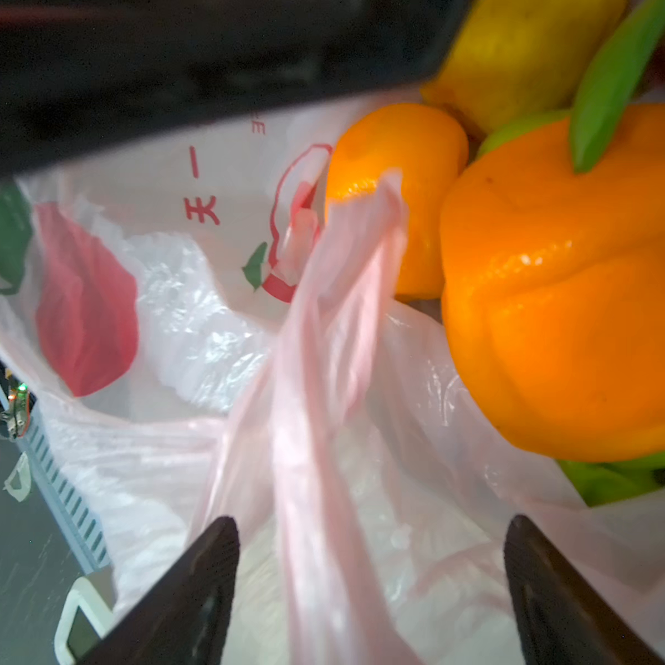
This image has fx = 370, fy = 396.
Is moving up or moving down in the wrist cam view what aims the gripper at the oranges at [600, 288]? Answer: up
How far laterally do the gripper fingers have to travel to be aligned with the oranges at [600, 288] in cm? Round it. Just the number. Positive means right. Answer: +4
